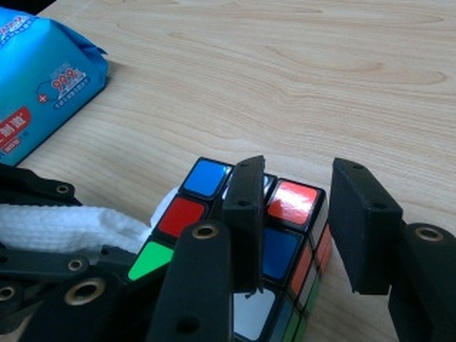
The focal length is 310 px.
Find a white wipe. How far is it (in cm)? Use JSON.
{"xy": [59, 230], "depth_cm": 12.2}
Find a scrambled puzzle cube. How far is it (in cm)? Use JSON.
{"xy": [272, 309], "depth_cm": 8.1}
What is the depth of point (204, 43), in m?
0.29
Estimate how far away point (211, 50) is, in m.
0.28
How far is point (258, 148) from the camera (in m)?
0.20
